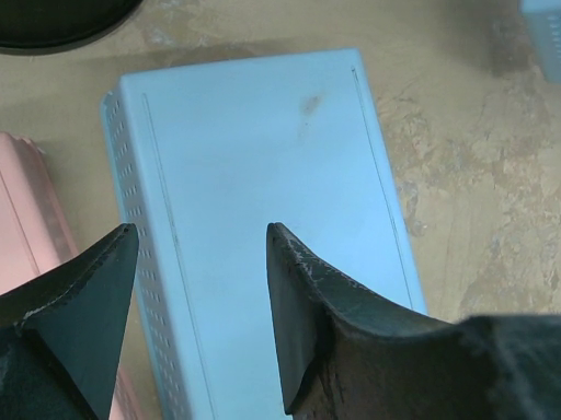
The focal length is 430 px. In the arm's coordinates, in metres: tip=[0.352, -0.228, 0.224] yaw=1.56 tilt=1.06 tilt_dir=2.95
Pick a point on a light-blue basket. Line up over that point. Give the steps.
Light-blue basket: pixel (225, 149)
Going straight down, the gripper lands at: (147, 239)
Gap right in the image ≈ 0.048 m
Gap up in the image ≈ 0.060 m
Image right, in the arm's axes = (cos(yaw), sin(yaw)) = (cos(1.56), sin(1.56)) = (0.011, 1.000)
Image up, in the arm's axes = (-sin(yaw), cos(yaw)) = (-1.000, 0.011)
Move = gap right × image right + gap up × image up = 0.048 × (0.011, 1.000) + 0.060 × (-1.000, 0.011) = (-0.059, 0.049) m
New position = tip + move = (0.352, -0.228) + (-0.059, 0.049) = (0.293, -0.179) m
Distance to move = √((-0.059)² + 0.049²) = 0.077 m
Lined up before the move (within 0.02 m)? 0.077 ≥ 0.02, so no
